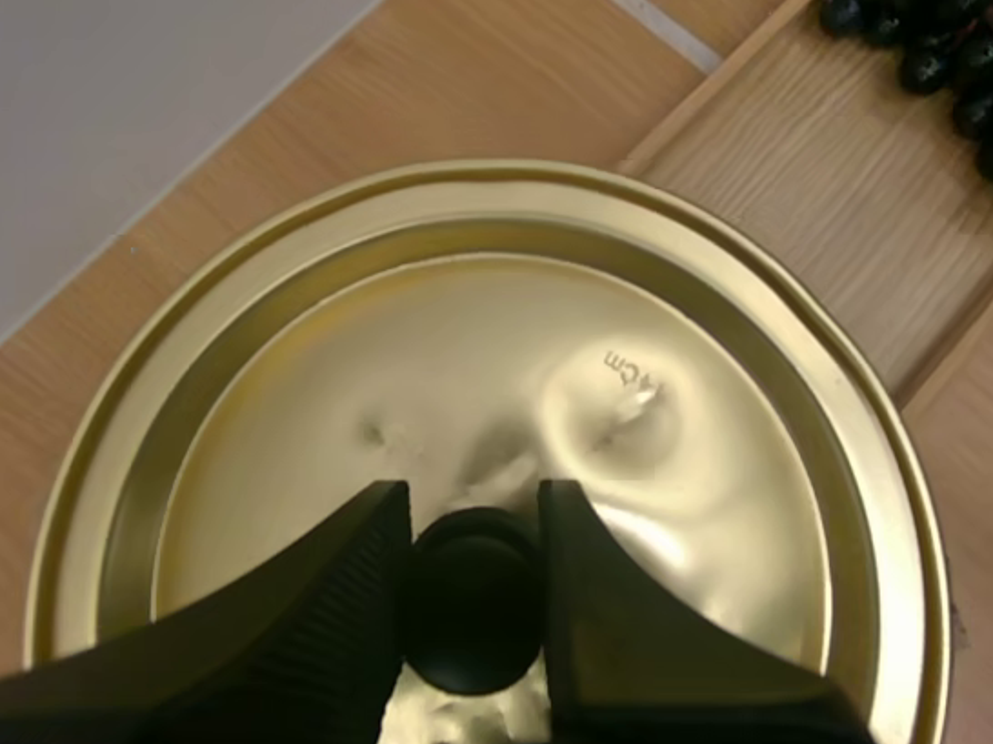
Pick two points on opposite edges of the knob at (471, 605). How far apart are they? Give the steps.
True span ≈ 2.9 cm
Edge pixels: (471, 510), (471, 695)
Span in pixels = 695 − 510 = 185 px
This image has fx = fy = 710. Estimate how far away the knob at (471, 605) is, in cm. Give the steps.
Depth = focal length × true span ÷ span in pixels = 710 × 2.9 ÷ 185 = 11.1 cm
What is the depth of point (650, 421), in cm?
14.6
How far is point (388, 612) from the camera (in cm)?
10.9
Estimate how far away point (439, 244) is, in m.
0.149
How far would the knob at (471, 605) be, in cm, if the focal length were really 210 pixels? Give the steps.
Depth = focal length × true span ÷ span in pixels = 210 × 2.9 ÷ 185 = 3.3 cm
